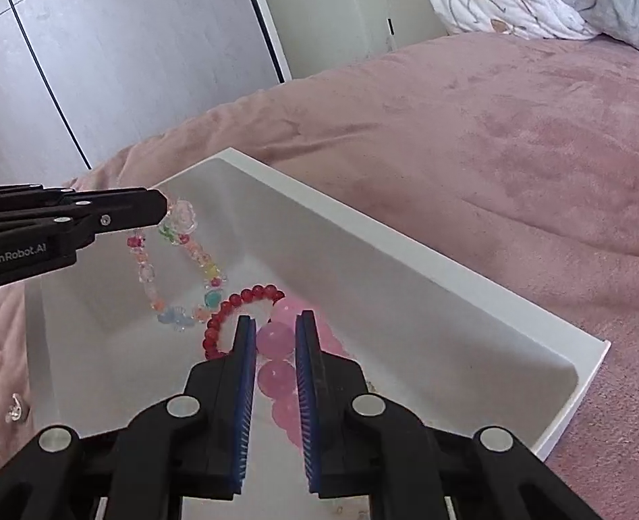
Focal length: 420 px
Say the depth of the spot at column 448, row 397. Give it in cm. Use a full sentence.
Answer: From where the picture was taken, the spot at column 448, row 397 is about 19.8 cm away.
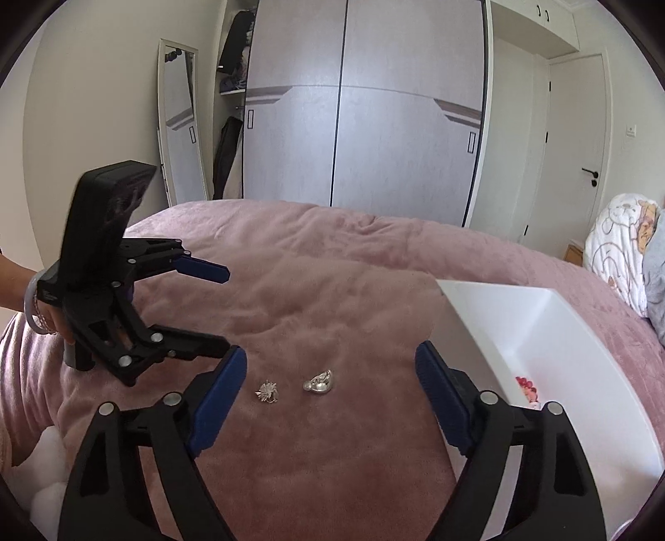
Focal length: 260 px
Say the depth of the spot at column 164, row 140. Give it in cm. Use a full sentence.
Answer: From where the picture was taken, the spot at column 164, row 140 is about 101.7 cm away.
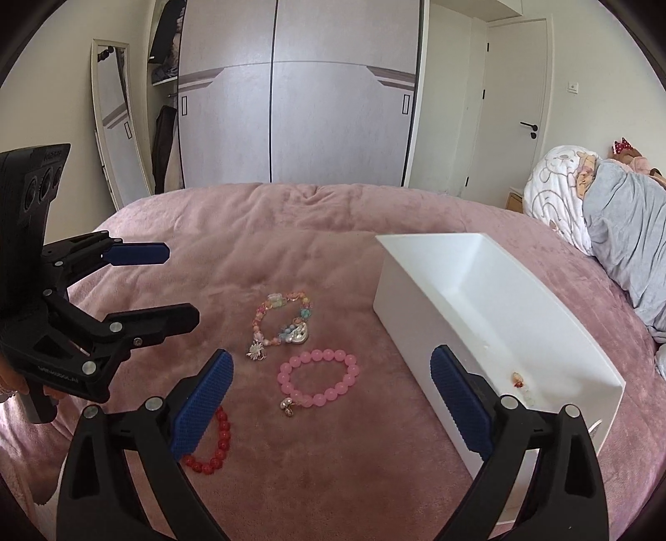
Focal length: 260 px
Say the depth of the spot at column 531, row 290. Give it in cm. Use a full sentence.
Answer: From where the picture was taken, the spot at column 531, row 290 is about 24.0 cm away.
